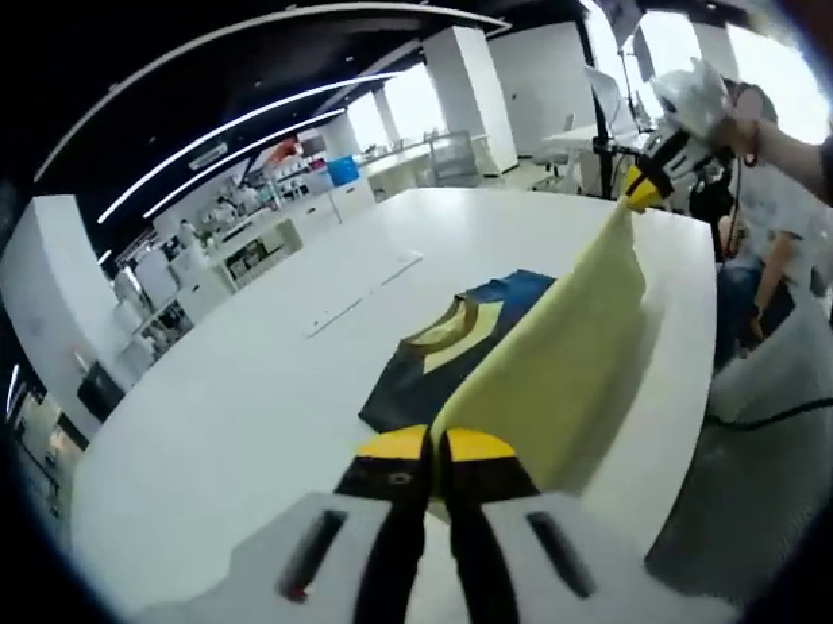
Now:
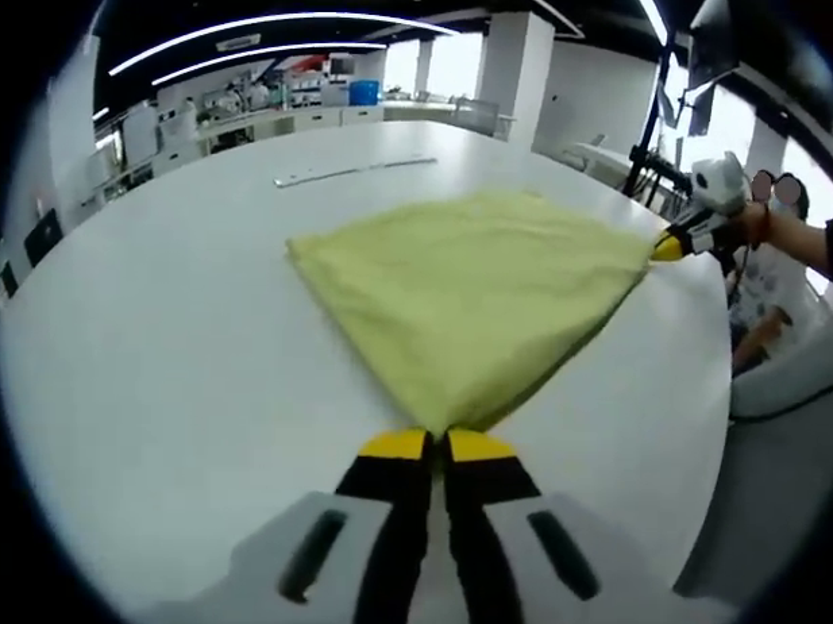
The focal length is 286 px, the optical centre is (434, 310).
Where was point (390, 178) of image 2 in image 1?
[390, 301]
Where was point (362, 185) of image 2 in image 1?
[370, 319]
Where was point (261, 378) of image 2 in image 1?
hidden
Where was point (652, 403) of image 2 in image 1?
[602, 452]
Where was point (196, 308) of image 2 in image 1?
[294, 462]
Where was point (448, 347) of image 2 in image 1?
hidden
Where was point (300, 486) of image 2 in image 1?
hidden
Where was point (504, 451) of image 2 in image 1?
on the gripper
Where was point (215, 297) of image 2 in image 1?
[304, 452]
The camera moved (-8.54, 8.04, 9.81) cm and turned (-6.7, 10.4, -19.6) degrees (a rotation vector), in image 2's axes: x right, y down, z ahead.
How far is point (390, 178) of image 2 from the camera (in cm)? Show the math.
Same point in image 1: (390, 301)
Lens distortion: too large to triangulate
Depth by eye ~ 39.6 cm
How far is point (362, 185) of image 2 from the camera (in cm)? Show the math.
Same point in image 1: (370, 319)
Lens distortion: too large to triangulate
Depth by eye ~ 36.3 cm
